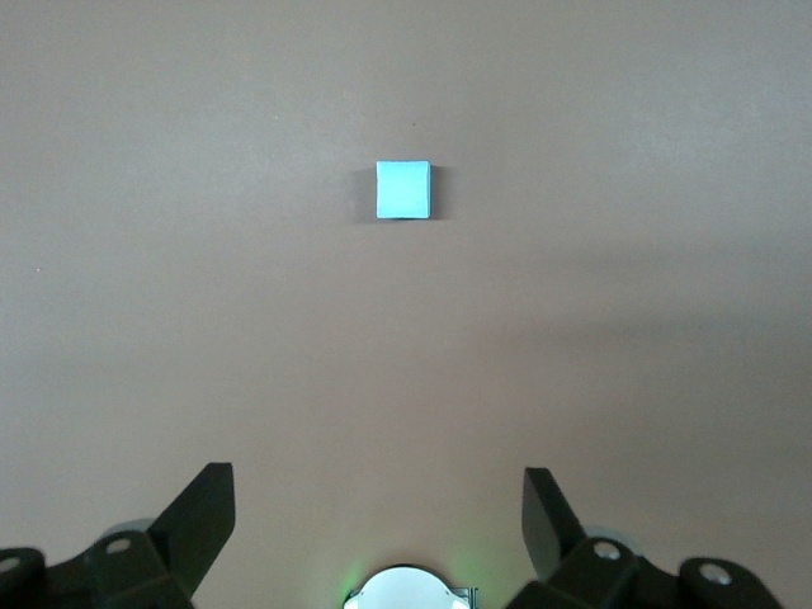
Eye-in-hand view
Before approaching the blue block, the arm must first move 0.1 inches to the right and 6.4 inches up.
The along-axis distance from the fingertips to the blue block works out to 15.7 inches.
